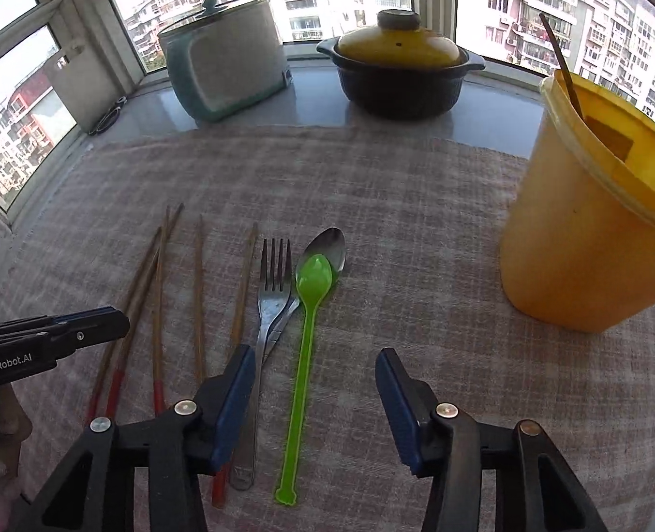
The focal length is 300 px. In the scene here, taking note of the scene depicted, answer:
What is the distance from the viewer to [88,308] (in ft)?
0.748

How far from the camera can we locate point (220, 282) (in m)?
0.225

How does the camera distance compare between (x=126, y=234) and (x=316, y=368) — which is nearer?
(x=316, y=368)

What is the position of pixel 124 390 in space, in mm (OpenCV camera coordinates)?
(-163, 100, 184)

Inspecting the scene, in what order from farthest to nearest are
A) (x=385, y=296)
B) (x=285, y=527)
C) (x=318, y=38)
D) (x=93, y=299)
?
(x=318, y=38) → (x=93, y=299) → (x=385, y=296) → (x=285, y=527)

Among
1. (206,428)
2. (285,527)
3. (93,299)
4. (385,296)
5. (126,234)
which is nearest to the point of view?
(206,428)

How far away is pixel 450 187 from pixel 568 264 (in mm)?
147

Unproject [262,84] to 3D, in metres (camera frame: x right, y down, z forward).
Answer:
(-0.086, -0.251, 0.350)

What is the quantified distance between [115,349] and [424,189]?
1.007 feet

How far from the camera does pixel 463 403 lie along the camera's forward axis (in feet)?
0.524

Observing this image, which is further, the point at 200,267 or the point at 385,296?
the point at 200,267

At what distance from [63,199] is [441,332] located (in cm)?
57.1

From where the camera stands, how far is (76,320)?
13.1 cm

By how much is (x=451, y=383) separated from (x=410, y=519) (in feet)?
0.301

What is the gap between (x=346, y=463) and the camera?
150 millimetres

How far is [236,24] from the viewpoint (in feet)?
0.860

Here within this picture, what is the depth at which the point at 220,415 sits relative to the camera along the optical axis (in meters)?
0.072

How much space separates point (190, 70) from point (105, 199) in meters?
0.204

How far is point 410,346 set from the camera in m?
0.184

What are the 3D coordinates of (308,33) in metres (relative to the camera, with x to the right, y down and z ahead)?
(-0.028, -0.427, 0.422)

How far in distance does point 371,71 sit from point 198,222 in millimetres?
228

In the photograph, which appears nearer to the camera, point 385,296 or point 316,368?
point 316,368

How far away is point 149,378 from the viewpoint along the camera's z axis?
0.188 m
